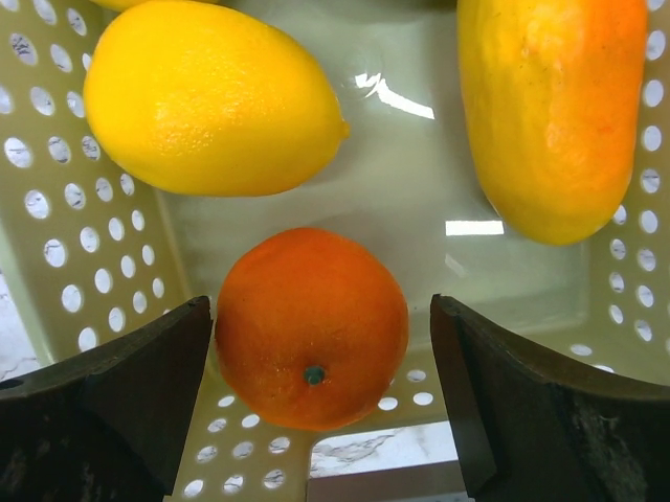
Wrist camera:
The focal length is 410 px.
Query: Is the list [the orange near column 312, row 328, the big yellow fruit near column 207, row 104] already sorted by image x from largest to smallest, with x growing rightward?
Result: yes
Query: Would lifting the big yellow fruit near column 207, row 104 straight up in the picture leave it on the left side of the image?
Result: yes
